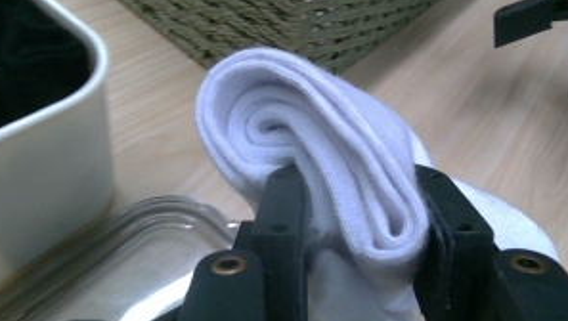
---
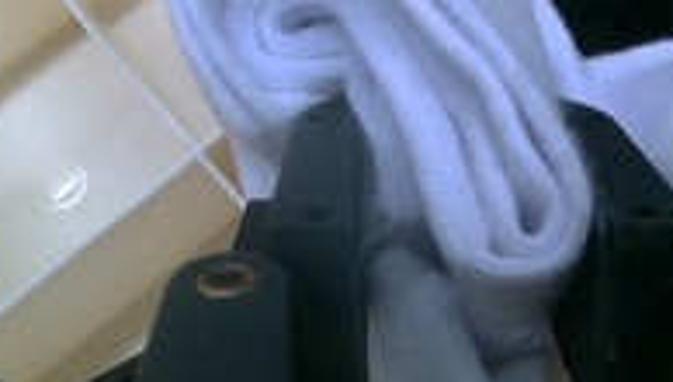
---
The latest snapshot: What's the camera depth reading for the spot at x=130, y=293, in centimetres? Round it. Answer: 15
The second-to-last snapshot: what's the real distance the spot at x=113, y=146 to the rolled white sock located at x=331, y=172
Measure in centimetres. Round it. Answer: 16
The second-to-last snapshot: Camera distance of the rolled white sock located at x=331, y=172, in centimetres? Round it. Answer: 9
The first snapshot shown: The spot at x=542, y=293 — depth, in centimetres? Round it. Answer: 6
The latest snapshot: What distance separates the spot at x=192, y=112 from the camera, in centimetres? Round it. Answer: 17
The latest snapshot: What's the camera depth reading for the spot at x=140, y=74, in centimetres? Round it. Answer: 18
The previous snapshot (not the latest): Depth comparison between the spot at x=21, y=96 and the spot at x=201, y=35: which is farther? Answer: spot at x=201, y=35
